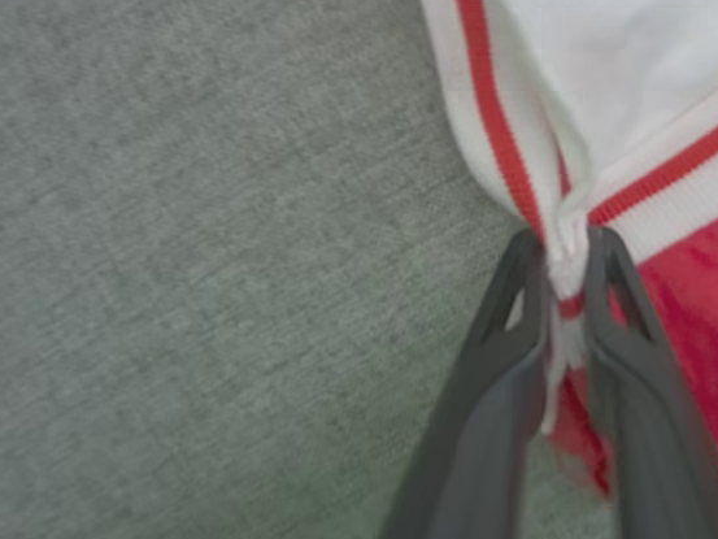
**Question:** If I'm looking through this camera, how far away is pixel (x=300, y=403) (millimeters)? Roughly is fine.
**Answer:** I'd estimate 116 millimetres.

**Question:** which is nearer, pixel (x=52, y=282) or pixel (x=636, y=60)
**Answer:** It's pixel (x=636, y=60).

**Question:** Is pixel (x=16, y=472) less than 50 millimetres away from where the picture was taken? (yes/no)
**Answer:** No.

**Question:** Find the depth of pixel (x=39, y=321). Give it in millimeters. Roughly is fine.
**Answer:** Close to 124 millimetres.

